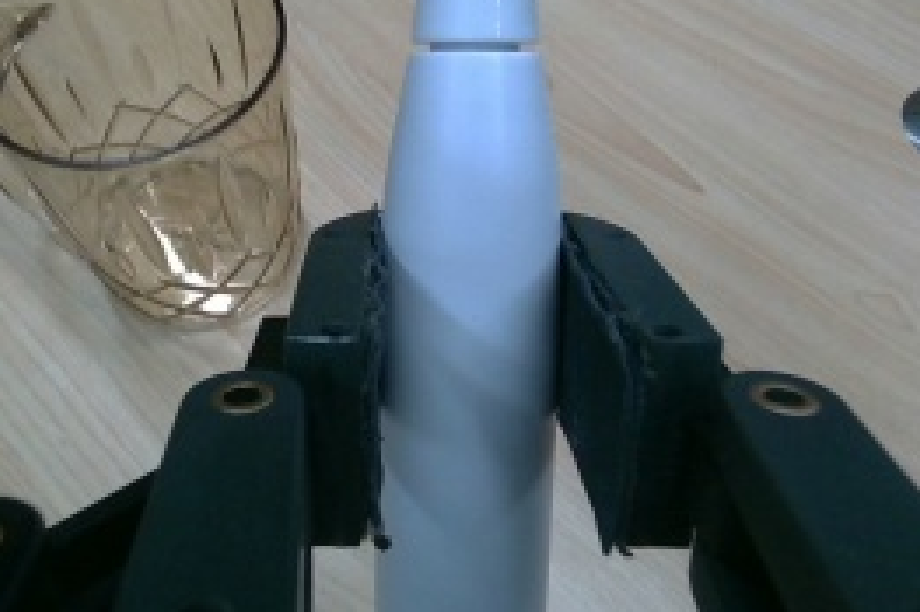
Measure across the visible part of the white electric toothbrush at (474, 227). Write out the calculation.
Physical span ≈ 2.1 cm
Endpoints: (382, 225), (557, 229)
Span in the image = √((557 − 382)² + (229 − 225)²) = 175 px
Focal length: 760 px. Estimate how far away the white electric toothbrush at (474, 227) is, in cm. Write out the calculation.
Distance = focal length × physical span / span in the image = 760 × 2.1 / 175 = 9.1 cm
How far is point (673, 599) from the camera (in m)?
0.22
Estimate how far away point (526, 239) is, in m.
0.09
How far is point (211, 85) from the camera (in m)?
0.25
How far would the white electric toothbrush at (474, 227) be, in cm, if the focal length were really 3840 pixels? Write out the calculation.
Distance = focal length × physical span / span in the image = 3840 × 2.1 / 175 = 46.1 cm
